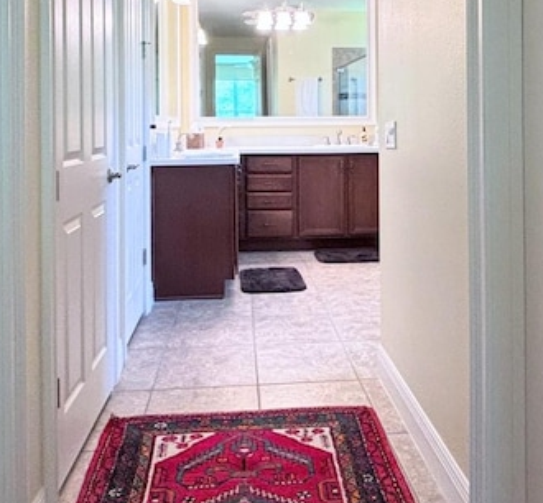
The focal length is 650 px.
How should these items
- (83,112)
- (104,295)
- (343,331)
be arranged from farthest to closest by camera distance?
(343,331)
(104,295)
(83,112)

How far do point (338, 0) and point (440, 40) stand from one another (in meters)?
4.22

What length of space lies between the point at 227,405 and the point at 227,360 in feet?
1.51

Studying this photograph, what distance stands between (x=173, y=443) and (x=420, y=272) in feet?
3.07

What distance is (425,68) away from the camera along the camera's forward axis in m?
1.78

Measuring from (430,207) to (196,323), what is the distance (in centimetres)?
188

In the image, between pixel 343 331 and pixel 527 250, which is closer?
pixel 527 250

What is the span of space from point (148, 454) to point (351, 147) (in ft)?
11.9

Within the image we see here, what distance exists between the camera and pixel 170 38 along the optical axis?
5036 mm

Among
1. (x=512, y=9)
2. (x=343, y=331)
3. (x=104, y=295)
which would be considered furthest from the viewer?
(x=343, y=331)

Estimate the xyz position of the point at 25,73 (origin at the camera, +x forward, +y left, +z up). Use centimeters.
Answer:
(139, 53, 39)

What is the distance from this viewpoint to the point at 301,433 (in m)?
2.16

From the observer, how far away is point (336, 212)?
5.28 m

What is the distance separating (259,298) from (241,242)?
149cm

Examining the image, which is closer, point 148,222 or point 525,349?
point 525,349

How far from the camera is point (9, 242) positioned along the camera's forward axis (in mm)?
1378

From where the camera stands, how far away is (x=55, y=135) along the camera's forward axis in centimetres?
161

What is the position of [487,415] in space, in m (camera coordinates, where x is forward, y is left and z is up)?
(1.45, -0.48, -0.35)

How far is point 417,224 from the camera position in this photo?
197cm

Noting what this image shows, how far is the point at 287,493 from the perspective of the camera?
1825mm

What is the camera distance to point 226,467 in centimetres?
197

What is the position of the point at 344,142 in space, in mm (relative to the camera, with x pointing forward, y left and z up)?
(5609, -652, 974)
